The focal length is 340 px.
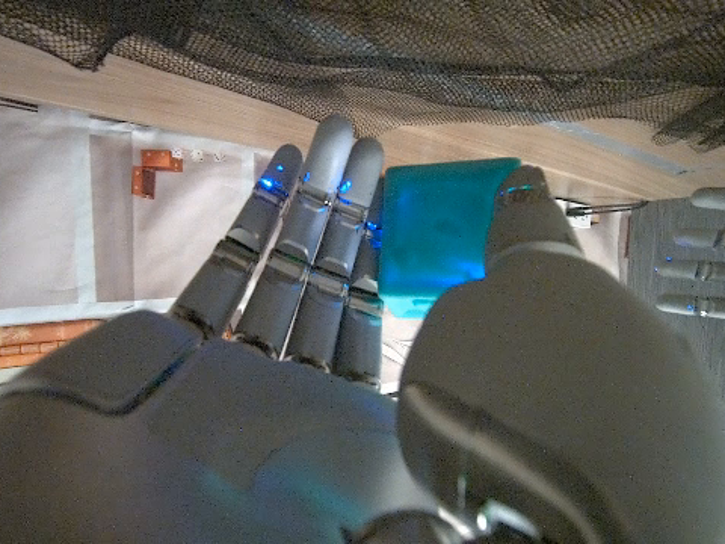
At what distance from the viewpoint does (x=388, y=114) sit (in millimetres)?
348

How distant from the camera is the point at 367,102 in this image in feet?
1.027

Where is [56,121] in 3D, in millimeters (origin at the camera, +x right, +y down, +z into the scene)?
(-340, -154, 337)

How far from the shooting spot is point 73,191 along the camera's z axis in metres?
0.348

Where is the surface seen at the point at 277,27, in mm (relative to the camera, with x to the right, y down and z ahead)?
(-56, -145, 215)

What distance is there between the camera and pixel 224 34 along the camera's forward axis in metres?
0.211

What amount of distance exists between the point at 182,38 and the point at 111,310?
0.312m

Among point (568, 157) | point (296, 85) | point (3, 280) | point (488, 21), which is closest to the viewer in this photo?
point (488, 21)

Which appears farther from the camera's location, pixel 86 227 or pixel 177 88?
pixel 86 227

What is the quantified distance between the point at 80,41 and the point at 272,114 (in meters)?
0.174

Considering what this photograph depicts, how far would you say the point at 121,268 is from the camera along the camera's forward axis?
0.377 metres

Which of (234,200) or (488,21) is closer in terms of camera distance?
(488,21)

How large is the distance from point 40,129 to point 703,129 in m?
0.674

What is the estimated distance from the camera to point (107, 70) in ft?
0.868

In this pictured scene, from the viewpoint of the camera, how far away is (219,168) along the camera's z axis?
1.414ft

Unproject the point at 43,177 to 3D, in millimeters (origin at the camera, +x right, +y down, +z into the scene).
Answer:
(-354, -97, 333)

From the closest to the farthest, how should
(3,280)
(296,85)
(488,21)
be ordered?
(488,21), (296,85), (3,280)

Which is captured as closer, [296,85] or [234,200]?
[296,85]

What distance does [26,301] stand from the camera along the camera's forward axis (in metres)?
0.331

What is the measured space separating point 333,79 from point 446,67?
3.32 inches

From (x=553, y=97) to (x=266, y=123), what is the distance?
275mm

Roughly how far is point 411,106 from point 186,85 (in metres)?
0.206

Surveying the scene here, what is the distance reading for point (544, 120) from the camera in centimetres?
34.0
